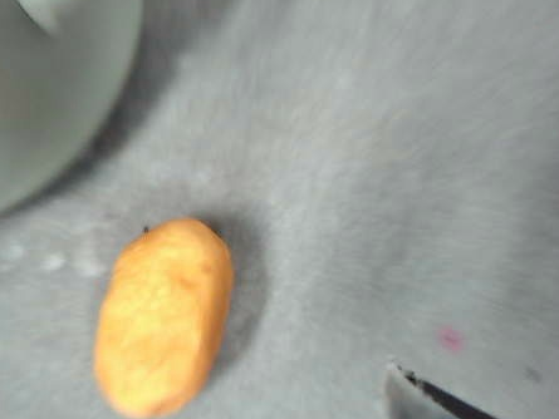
how far is the orange-brown potato at pixel [167, 301] in front of gripper along the direction its pointing
(Unit: mm)
Approx. 104 mm.
Please check if the fingers are aligned to the orange-brown potato at pixel [167, 301] within 50 mm.
yes
